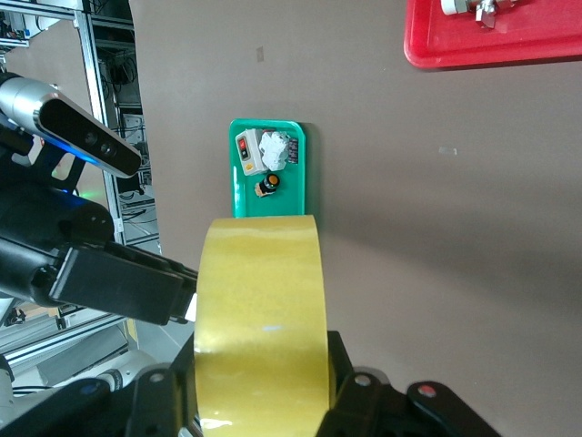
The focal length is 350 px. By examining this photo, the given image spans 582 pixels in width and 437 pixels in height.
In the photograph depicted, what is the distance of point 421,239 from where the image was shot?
23.71 inches

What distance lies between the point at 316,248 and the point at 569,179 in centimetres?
42.9

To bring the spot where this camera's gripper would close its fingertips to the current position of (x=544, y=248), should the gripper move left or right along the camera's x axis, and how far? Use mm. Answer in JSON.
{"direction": "right", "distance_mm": 351}

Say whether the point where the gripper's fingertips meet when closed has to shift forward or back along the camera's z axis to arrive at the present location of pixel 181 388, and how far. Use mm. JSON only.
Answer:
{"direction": "back", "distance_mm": 39}

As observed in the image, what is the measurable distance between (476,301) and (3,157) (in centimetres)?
60.6

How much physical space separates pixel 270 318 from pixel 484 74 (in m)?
0.488

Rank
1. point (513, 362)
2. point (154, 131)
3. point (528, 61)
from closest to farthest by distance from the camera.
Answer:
point (528, 61), point (513, 362), point (154, 131)

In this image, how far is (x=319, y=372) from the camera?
147 millimetres

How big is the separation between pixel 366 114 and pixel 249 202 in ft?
1.331

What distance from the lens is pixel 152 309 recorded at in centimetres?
26.0

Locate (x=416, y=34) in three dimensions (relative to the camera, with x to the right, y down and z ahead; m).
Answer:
(0.181, -0.272, 0.512)

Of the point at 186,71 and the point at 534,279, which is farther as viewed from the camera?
the point at 186,71

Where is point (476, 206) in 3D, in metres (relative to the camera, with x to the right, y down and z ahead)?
(0.274, -0.021, 0.525)

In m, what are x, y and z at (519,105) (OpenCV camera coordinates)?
(0.297, -0.150, 0.457)

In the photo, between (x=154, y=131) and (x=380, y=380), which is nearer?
(x=380, y=380)

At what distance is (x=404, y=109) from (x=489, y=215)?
212 millimetres

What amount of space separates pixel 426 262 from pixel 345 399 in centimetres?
54.5

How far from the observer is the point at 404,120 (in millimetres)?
577

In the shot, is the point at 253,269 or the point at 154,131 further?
the point at 154,131

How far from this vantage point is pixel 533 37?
16.87 inches

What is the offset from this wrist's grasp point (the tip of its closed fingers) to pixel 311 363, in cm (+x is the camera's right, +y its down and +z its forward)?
(1.8, 0.1, -1.5)

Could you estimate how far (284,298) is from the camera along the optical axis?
0.158m

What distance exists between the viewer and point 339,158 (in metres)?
0.693

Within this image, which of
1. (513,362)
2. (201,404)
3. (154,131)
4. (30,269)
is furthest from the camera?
(154,131)

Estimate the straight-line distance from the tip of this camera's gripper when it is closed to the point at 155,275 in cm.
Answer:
13.0

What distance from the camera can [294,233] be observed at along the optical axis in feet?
0.605

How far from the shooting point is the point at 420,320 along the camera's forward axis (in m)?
0.639
